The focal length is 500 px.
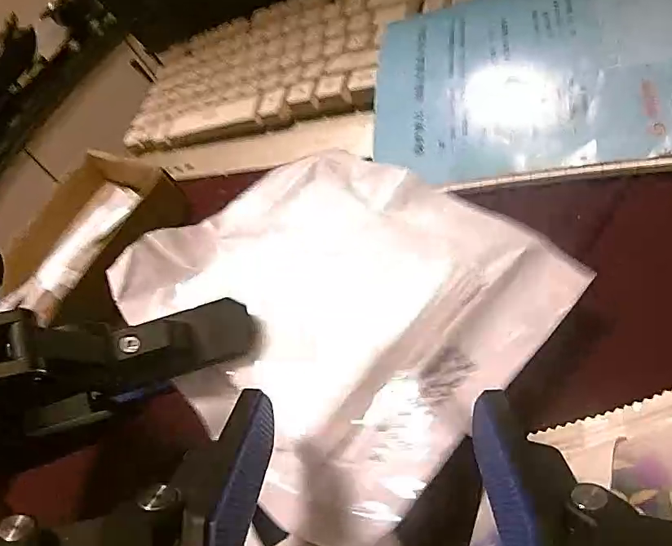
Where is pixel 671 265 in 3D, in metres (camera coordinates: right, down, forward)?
(0.106, -0.002, 0.134)

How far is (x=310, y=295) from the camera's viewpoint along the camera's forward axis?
15.5 cm

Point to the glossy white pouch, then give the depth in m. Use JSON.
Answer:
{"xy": [345, 289], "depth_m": 0.150}

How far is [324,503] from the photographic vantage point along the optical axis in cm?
12.8

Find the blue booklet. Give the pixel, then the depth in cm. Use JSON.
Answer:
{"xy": [550, 77], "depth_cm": 18.5}

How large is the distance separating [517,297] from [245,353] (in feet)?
0.273

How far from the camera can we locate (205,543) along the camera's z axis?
0.234ft

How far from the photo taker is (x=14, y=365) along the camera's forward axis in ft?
0.367

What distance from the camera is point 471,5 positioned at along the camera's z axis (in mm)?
220

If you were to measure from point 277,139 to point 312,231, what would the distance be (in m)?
0.154

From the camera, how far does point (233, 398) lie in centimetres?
15.1

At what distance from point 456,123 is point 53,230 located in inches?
14.84

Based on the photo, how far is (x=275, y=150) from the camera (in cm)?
29.7

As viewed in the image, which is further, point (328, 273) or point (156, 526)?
point (328, 273)

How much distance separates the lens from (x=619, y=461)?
9.6 cm

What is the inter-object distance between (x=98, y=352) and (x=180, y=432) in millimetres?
85

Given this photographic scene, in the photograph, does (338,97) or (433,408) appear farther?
(338,97)

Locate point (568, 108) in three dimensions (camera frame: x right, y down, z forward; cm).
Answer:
(9.2, -6.6, 17.8)
